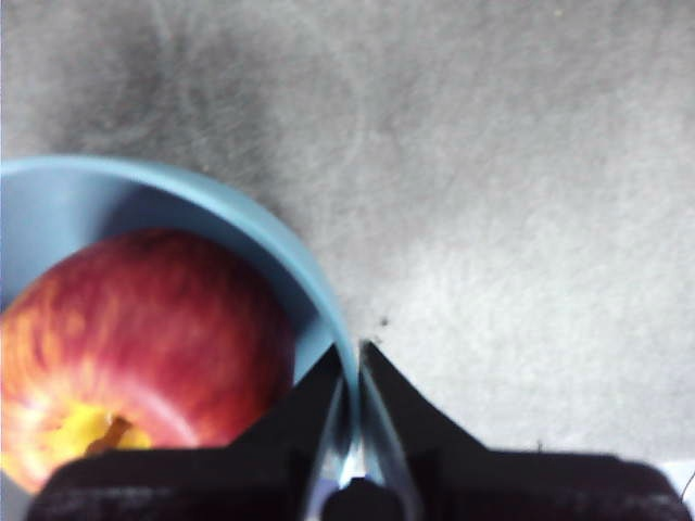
Work out how far the blue bowl seen at (163, 201) is from the apple seen at (136, 347).
(A) 0.091 meters
(B) 0.044 meters
Answer: (B)
Work out how far the surface at (494, 233) is from the surface at (289, 225).
(A) 0.136 meters
(B) 0.032 meters
(C) 0.066 meters
Answer: (C)
Work out how far the surface at (318, 486) is from the surface at (151, 191).
(A) 0.094 meters
(B) 0.309 meters
(C) 0.561 meters
(D) 0.170 meters
Answer: (A)
Work out how far the surface at (28, 163) is from the surface at (674, 104).
(A) 0.550 meters
(B) 0.167 meters
(C) 0.303 meters
(D) 0.998 meters
Answer: (B)
What depth does the camera see the apple seen at (136, 347) at?
(A) 0.057 meters
(B) 0.029 meters
(C) 0.113 meters
(D) 0.224 meters
Answer: (C)
How far back from the lens is the blue bowl seen at (163, 201)?
(A) 0.260 meters
(B) 0.138 meters
(C) 0.039 meters
(D) 0.073 meters
Answer: (B)
is the surface at (28, 163) closer than 0.057 meters to the camera
(A) Yes
(B) No
Answer: (B)
